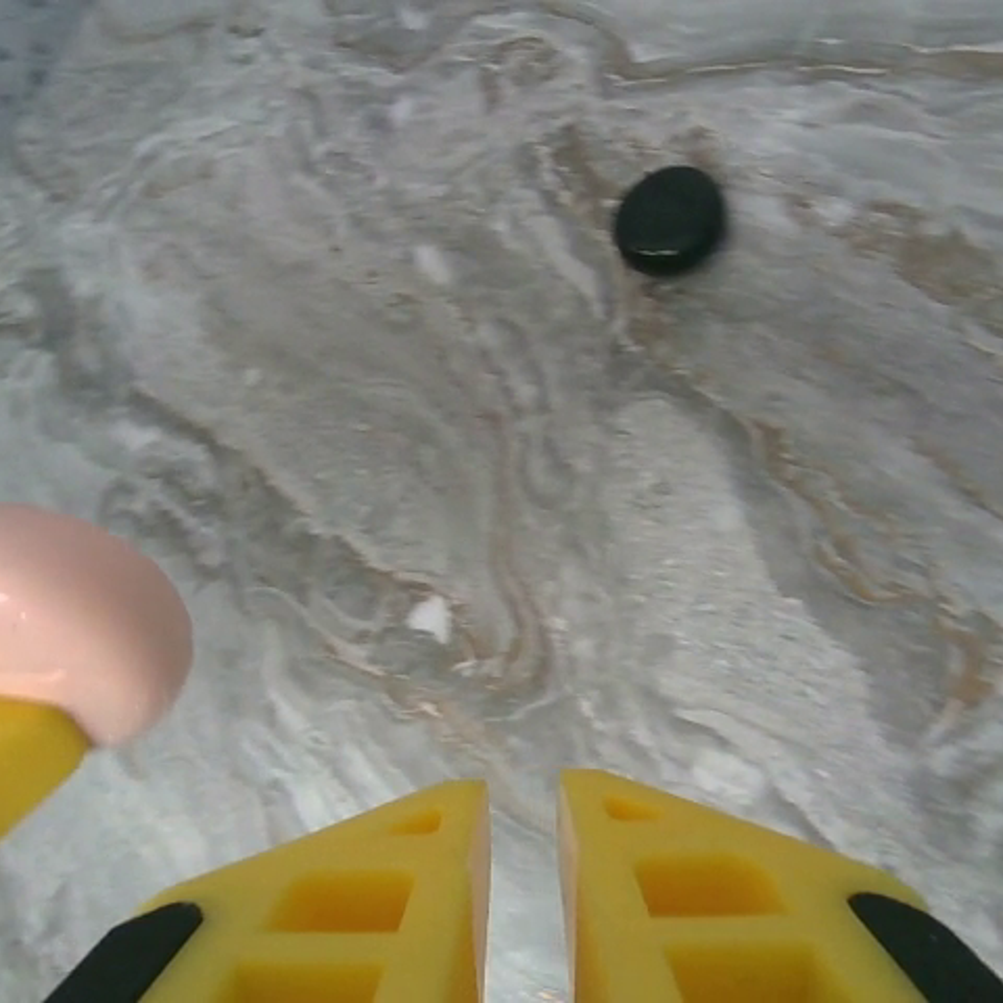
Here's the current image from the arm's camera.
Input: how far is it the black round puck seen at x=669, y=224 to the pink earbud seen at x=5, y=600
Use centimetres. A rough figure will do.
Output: 29 cm
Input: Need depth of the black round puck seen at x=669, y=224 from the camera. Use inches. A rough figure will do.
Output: 13 in
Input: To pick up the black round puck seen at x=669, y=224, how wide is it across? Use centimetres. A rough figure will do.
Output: 5 cm
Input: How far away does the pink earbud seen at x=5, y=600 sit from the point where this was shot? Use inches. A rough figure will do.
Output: 5 in
